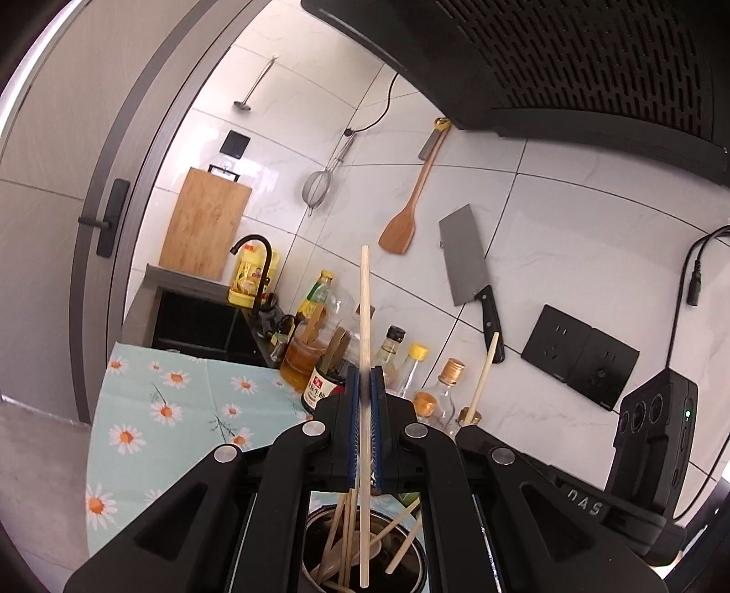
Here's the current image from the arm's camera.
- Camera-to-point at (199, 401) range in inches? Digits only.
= 16.6
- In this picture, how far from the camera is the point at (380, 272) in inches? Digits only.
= 25.5
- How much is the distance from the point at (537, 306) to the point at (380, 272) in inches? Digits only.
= 14.5
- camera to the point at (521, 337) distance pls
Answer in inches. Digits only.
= 14.9
